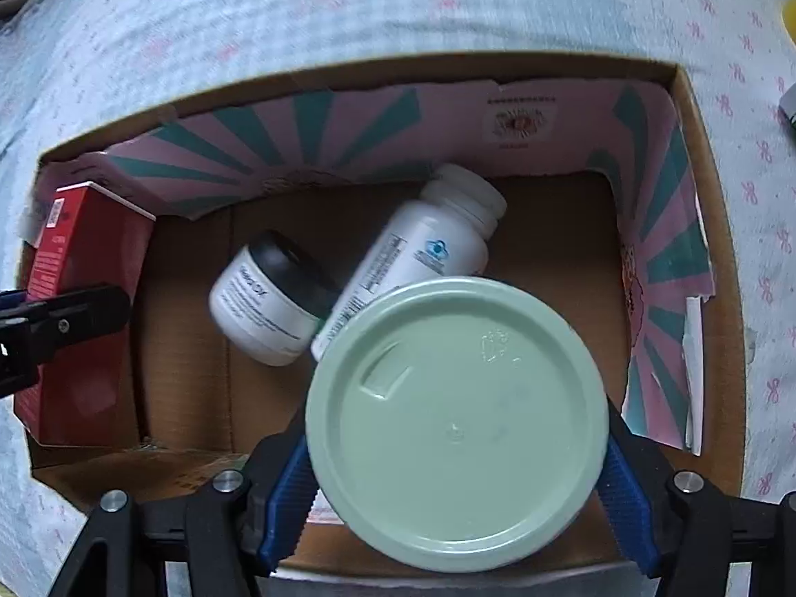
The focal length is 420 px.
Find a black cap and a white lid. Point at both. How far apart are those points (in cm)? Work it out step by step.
Black cap: at (287, 267), depth ≈ 17.0 cm
White lid: at (460, 189), depth ≈ 17.7 cm
Gap across the image ≈ 8.0 cm
Depth gap = 17.7 - 17.0 = 0.7 cm
Straight-line distance = √(gap across the image² + depth gap²) = √(8.0² + 0.7²) = 8.0 cm
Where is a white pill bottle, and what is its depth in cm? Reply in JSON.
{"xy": [437, 236], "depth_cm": 16.8}
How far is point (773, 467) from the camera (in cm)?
18.2
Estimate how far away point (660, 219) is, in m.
0.150
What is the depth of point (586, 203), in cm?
20.5
